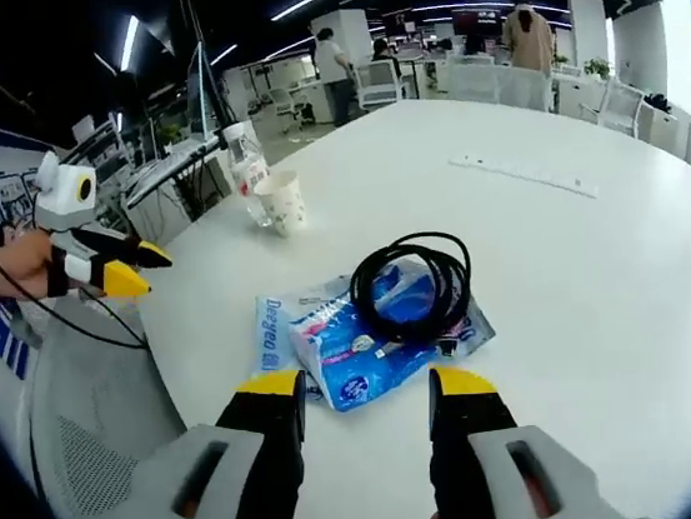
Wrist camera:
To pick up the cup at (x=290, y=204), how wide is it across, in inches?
Around 2.2 inches
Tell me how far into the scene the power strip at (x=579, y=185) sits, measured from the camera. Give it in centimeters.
Around 33.6 centimeters
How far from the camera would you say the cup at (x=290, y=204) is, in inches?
Around 14.1 inches
